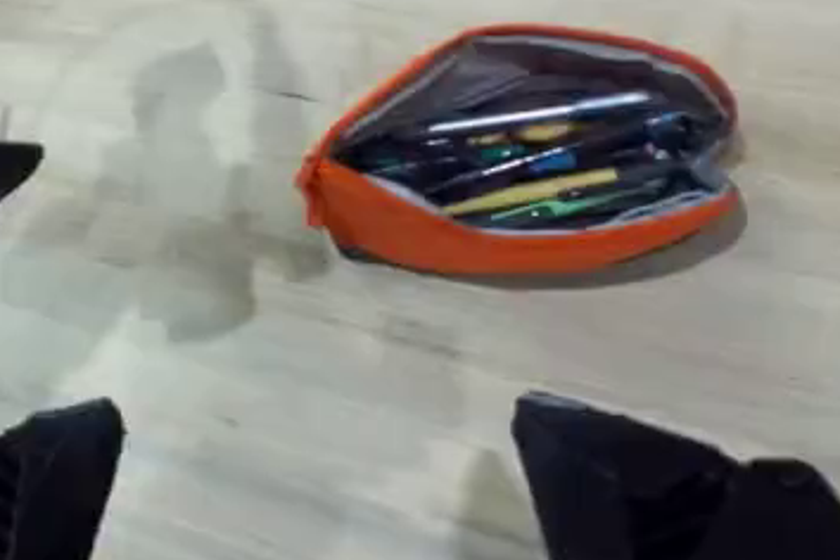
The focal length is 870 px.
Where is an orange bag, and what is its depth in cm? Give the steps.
Position in the image: (383, 224)
Edges: (314, 149), (722, 149)
Size in the image = 722 - 314 = 408 px
Actual size: about 20.6 cm
Depth = focal length * actual size / size in the image = 870 * 20.6 / 408 = 43.9 cm
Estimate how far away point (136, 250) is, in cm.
57.7
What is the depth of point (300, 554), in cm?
51.9
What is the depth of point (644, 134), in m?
0.44
